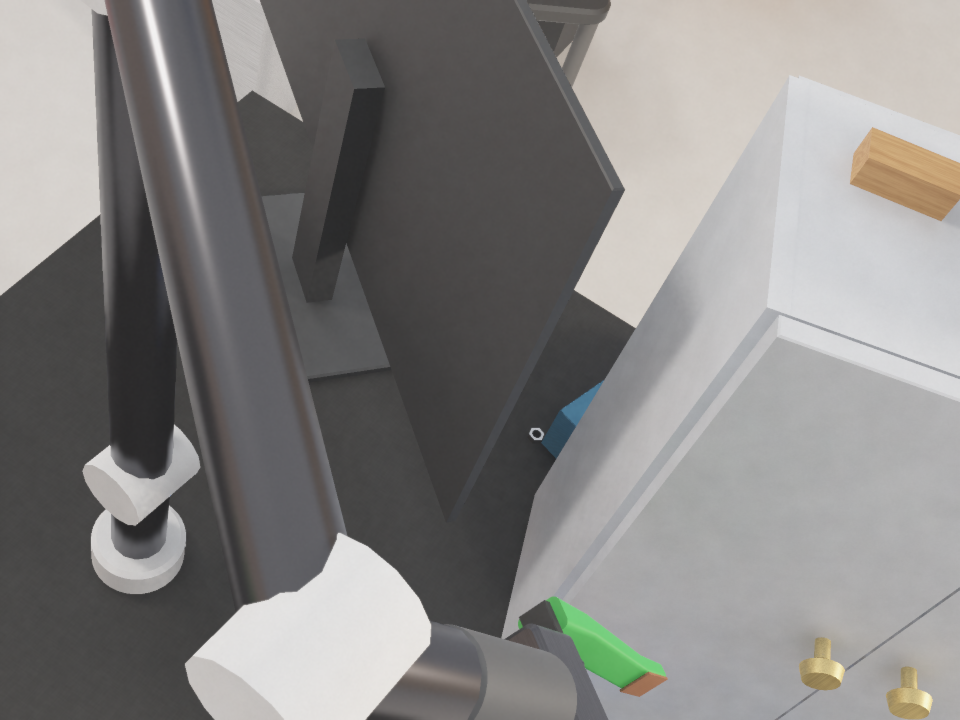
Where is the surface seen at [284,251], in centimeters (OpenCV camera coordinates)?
(-18.9, -10.5, 112.9)

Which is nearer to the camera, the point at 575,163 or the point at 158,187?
the point at 158,187

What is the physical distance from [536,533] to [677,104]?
1.668 meters

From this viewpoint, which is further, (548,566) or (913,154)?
(548,566)

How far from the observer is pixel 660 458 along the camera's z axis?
0.661 meters

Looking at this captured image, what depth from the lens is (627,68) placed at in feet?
8.126

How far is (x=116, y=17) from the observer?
0.448 metres

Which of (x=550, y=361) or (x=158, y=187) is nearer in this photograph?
(x=158, y=187)

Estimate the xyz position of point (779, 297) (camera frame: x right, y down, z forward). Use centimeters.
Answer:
(14.2, -3.0, 55.5)

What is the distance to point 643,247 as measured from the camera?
218.2 cm

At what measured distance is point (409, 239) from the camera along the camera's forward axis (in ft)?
2.951

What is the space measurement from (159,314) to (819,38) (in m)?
2.397

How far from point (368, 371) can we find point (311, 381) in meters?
0.054

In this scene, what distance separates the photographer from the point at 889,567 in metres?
0.667

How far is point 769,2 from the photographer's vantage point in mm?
2757

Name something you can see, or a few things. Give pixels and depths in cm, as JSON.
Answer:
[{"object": "block", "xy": [906, 174], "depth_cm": 60.4}]

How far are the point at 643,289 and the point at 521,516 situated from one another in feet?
3.753

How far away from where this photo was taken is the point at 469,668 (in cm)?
41.6
